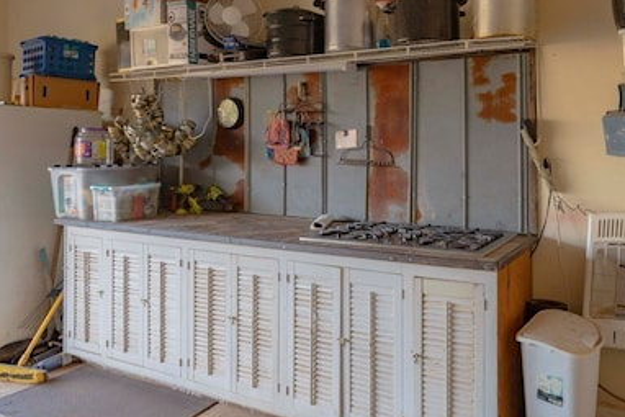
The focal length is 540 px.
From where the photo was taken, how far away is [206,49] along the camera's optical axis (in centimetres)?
334

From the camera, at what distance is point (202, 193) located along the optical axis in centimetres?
384

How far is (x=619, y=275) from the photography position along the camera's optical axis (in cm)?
232

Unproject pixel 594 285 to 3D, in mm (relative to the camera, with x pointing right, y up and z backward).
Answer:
(1308, -358, -2359)

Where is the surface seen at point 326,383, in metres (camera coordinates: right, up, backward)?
(0.07, -0.82, -2.56)

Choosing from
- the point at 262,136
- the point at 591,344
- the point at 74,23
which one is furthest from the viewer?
the point at 74,23

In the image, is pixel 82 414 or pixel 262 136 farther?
pixel 262 136

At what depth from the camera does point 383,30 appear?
279 centimetres

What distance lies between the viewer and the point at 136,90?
13.9ft

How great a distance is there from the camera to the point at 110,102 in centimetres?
445

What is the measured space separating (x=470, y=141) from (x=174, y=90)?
2.18 metres

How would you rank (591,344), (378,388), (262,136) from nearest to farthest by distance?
(591,344)
(378,388)
(262,136)

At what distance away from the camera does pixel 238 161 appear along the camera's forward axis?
366 centimetres

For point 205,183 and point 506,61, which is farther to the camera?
point 205,183

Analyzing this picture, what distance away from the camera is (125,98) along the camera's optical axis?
4.38 metres

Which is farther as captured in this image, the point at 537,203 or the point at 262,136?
the point at 262,136

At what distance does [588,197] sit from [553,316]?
0.63 metres

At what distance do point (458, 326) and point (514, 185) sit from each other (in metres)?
0.85

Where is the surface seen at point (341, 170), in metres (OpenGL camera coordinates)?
(0.18, 0.22, -3.19)

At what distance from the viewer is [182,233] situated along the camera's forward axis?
2.99 metres

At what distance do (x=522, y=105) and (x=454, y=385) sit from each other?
4.50ft

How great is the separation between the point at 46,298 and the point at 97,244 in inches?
30.4

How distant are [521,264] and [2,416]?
2.71 m
